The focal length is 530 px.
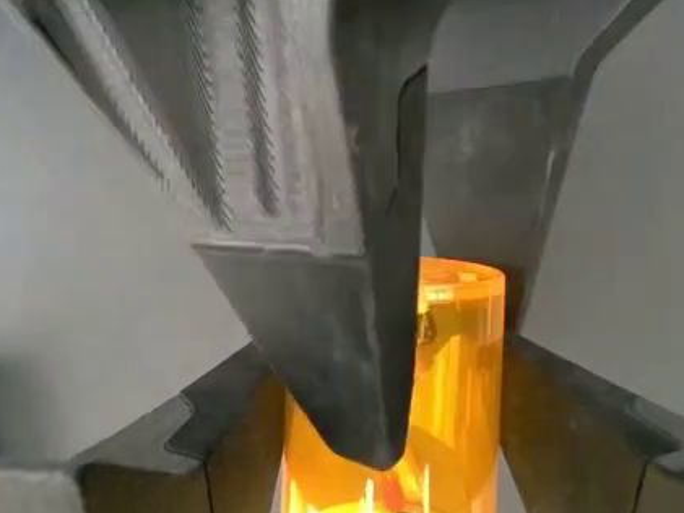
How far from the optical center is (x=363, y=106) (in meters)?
0.044

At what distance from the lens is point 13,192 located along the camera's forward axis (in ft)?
0.936

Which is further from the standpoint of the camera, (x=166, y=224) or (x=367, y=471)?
(x=166, y=224)

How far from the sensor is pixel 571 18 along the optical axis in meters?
0.091

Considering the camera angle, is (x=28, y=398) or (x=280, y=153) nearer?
(x=280, y=153)

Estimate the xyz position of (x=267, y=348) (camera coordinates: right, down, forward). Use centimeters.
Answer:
(-1.0, 1.2, 6.9)

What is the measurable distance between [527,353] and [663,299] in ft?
0.481

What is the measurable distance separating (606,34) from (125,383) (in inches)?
10.07

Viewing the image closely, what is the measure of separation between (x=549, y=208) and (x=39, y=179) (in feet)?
0.899

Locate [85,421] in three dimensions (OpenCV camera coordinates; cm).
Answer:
(-13.5, 8.7, 27.1)

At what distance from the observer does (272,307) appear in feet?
0.208

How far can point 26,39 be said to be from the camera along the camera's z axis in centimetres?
28.5

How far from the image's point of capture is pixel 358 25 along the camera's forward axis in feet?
0.132

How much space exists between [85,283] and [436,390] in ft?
0.794

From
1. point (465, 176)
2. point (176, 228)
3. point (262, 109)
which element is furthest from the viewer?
point (176, 228)

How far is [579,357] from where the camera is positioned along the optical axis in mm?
212

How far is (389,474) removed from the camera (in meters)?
0.082

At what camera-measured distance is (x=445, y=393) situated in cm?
8.3

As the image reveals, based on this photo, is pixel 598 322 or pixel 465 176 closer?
pixel 465 176

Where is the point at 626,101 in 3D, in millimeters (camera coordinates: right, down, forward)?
(112, -61, 209)

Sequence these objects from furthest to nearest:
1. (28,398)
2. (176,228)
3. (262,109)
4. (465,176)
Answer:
(28,398)
(176,228)
(465,176)
(262,109)

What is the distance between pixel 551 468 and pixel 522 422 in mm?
10

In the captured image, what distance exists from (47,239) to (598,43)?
0.910 ft
